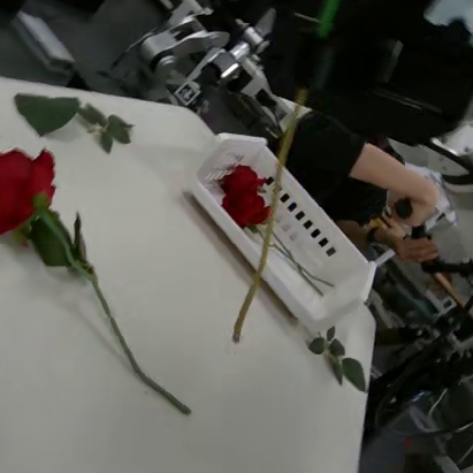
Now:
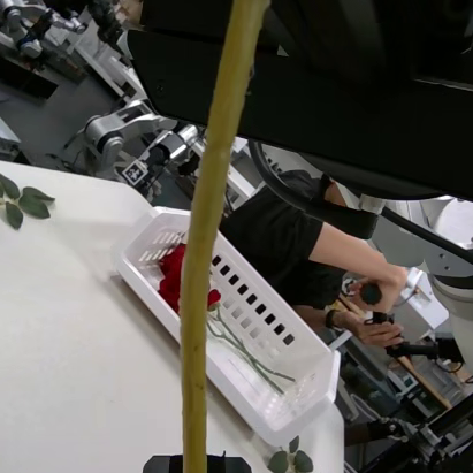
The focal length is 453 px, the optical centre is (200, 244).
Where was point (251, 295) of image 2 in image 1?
[299, 212]
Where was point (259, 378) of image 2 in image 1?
[304, 281]
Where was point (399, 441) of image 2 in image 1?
[425, 344]
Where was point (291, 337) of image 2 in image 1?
[333, 250]
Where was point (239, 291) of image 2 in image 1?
[289, 208]
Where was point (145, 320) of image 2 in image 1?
[211, 230]
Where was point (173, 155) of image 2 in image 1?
[224, 75]
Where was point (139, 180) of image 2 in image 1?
[192, 100]
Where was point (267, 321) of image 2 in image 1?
[313, 235]
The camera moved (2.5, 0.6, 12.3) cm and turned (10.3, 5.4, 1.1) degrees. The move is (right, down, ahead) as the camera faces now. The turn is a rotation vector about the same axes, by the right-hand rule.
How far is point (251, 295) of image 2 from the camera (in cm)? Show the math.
In image 1: (299, 212)
Lens distortion: small
Corrected for the turn = (299, 212) rotated by (-10.3, -5.4, -1.1) degrees = (255, 292)
Disparity in x = 255 - 251 = 4 px, too small to triangulate
Depth ≈ 85.3 cm
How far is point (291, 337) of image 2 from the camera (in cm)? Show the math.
In image 1: (333, 250)
Lens distortion: small
Corrected for the turn = (333, 250) rotated by (-10.3, -5.4, -1.1) degrees = (290, 329)
Disparity in y = 329 - 337 = -8 px, too small to triangulate
Depth ≈ 82.5 cm
